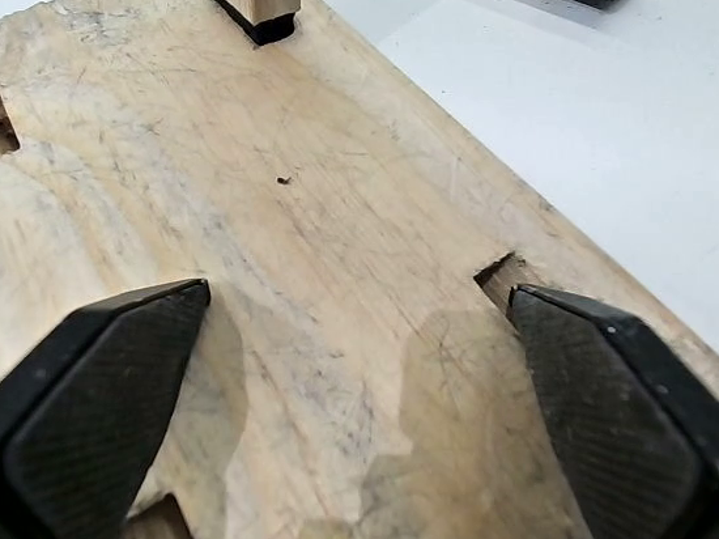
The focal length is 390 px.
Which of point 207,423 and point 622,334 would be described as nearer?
point 622,334

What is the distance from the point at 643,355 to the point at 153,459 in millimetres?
89

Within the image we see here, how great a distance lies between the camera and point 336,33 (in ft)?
0.487

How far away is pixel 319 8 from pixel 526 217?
0.375ft

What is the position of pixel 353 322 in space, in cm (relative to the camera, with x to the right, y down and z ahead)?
(-0.1, 1.4, 10.1)

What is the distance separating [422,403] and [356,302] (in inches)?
1.18

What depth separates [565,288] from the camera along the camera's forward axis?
10.3 centimetres

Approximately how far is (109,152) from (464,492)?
0.129m

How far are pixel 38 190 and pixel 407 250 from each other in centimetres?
10.3

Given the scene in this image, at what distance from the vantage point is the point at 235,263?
105 mm

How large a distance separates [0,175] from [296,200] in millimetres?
85

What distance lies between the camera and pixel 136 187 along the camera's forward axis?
0.371ft

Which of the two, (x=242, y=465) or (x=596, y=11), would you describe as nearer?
(x=242, y=465)

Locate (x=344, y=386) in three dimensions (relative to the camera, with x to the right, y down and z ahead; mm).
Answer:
(-4, 28, 93)

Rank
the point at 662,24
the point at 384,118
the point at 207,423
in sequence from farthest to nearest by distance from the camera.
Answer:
the point at 662,24 > the point at 384,118 > the point at 207,423

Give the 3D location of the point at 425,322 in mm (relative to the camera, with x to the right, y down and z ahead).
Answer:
(17, 14, 100)

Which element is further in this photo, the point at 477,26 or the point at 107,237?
the point at 477,26

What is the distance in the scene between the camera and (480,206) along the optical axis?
113 mm

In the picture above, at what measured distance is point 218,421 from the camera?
8.5cm

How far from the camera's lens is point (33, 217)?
0.355 feet

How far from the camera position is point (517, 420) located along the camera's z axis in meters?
0.085

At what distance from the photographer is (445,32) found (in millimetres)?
182

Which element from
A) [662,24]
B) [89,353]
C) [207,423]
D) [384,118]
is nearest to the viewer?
[89,353]
